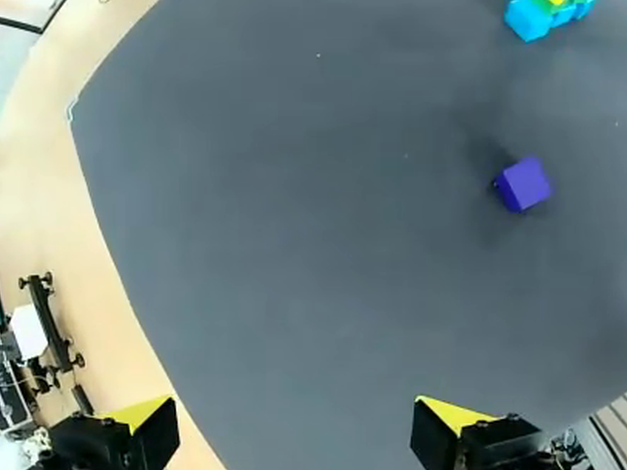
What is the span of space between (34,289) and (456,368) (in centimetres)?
226.6

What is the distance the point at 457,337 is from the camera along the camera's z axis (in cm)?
23.2

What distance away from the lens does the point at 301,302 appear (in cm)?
27.3

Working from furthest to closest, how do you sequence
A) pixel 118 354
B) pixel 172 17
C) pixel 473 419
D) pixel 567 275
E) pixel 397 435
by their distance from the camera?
pixel 118 354 → pixel 172 17 → pixel 397 435 → pixel 567 275 → pixel 473 419

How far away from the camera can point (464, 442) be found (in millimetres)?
65

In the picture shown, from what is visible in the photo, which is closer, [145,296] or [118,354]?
[145,296]

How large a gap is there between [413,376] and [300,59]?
0.970 ft

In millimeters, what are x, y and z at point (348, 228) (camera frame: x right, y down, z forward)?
(28, -6, 261)

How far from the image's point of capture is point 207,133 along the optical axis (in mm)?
302

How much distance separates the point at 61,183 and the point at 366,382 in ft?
6.934

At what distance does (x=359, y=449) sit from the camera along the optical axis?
0.256 meters

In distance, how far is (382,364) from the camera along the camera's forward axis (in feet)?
0.825

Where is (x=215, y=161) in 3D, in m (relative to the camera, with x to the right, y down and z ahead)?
(-0.093, -0.073, 0.299)

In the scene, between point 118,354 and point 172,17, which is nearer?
point 172,17

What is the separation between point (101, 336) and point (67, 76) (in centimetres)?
178.4

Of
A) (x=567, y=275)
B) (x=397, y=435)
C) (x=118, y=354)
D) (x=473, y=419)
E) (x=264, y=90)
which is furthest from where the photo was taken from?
(x=118, y=354)

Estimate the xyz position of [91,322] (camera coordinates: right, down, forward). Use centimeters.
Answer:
(-124.8, 45.2, 147.5)

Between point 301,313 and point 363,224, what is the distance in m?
0.092

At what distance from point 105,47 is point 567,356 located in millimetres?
2303

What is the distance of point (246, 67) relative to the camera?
28.9 cm

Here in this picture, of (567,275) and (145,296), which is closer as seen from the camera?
(567,275)

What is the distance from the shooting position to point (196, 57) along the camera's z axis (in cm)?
30.8

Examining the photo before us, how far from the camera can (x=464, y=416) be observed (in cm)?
8.0
